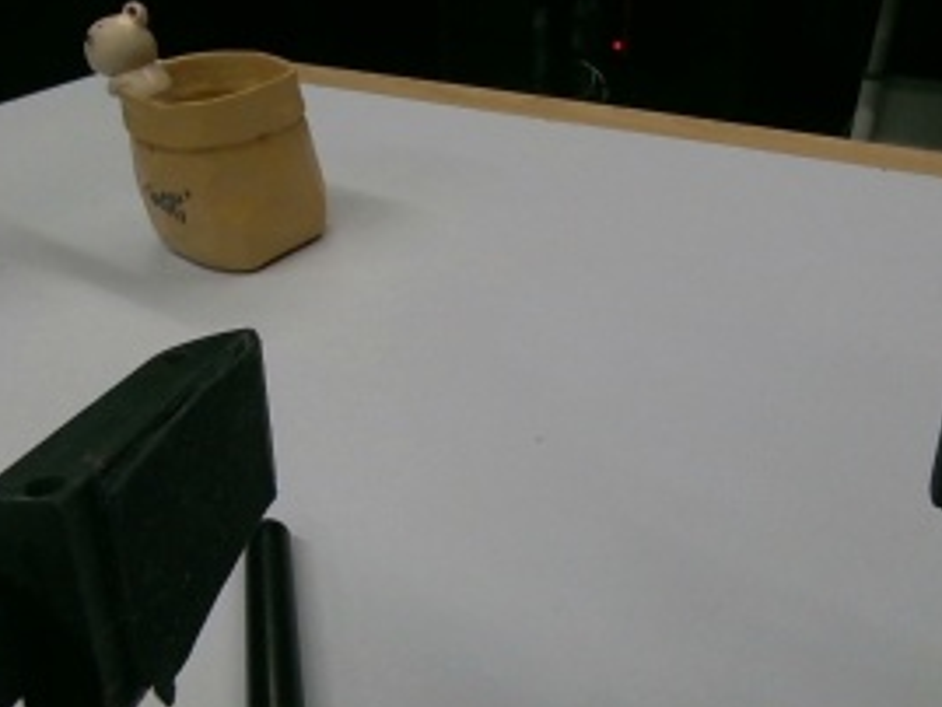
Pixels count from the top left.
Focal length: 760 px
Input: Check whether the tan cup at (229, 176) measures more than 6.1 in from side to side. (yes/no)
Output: No
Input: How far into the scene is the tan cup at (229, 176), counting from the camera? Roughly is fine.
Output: Roughly 12 in
